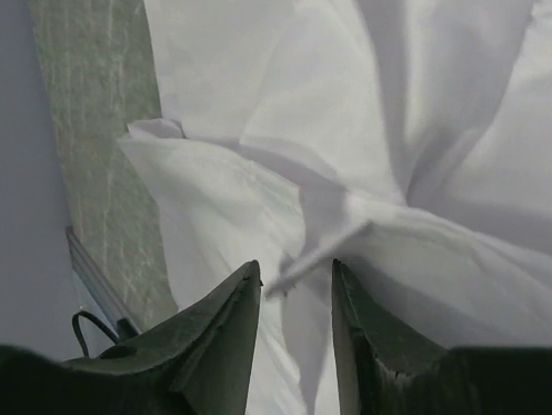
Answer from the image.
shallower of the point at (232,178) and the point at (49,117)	the point at (232,178)
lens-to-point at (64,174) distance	0.581 m
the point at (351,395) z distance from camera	0.088 m
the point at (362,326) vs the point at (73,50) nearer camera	the point at (362,326)
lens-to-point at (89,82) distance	0.405 m
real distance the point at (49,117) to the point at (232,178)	0.478 m
